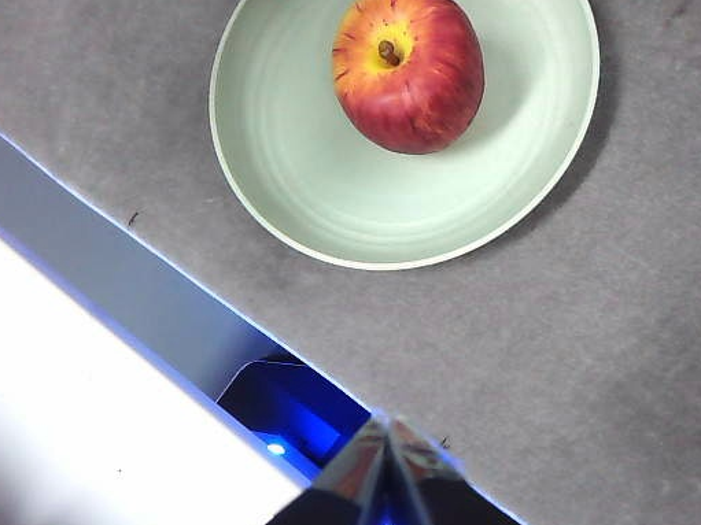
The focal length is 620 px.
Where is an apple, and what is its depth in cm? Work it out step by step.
Location: (406, 70)
Edges: (332, 70), (483, 70)
Span in pixels = 483 − 332 = 151 px
True span ≈ 6.8 cm
Depth = focal length × true span / span in pixels = 620 × 6.8 / 151 = 27.9 cm
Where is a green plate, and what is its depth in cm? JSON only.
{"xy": [321, 178], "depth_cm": 33.6}
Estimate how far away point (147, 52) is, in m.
0.379
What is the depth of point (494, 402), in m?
0.305
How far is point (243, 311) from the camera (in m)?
0.341
